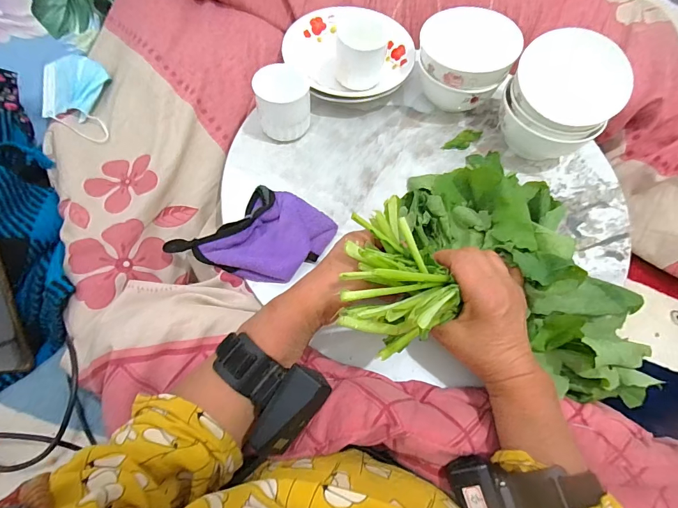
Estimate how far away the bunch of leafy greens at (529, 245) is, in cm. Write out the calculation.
Edges: (342, 300), (643, 300)
Actual size ≈ 28.8 cm
Apparent size = 643 − 342 = 301 px
Focal length ≈ 390 px
Distance = focal length × actual size / apparent size = 390 × 28.8 / 301 = 37.3 cm
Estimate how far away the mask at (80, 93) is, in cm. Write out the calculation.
Edges: (87, 57), (87, 140)
Actual size ≈ 10.5 cm
Apparent size = 140 − 57 = 83 px
Distance = focal length × actual size / apparent size = 390 × 10.5 / 83 = 49.3 cm
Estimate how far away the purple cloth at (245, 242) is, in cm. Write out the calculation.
Edges: (163, 250), (337, 226)
Actual size ≈ 19.1 cm
Apparent size = √((337 − 163)² + (250 − 226)²) = 176 px
Distance = focal length × actual size / apparent size = 390 × 19.1 / 176 = 42.3 cm
